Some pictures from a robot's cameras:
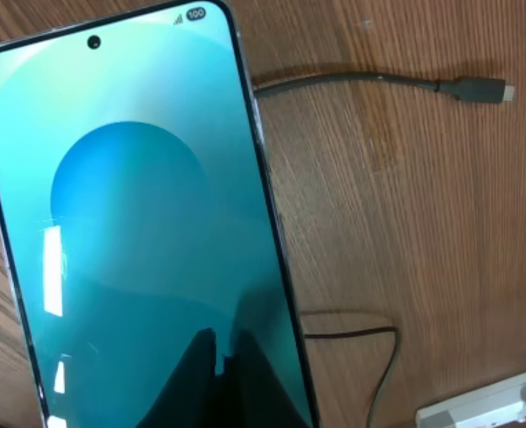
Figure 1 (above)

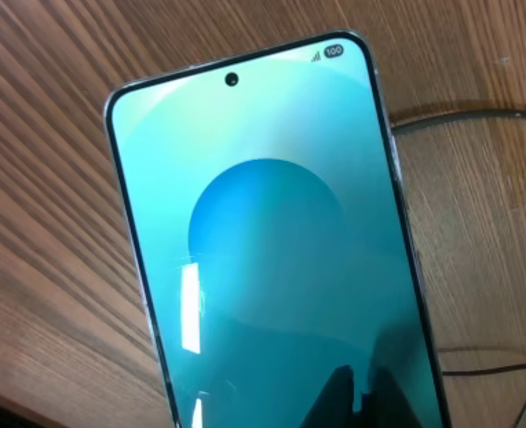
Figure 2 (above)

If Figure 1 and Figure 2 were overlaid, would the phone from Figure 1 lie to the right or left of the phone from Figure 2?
left

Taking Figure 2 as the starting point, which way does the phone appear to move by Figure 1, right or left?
left

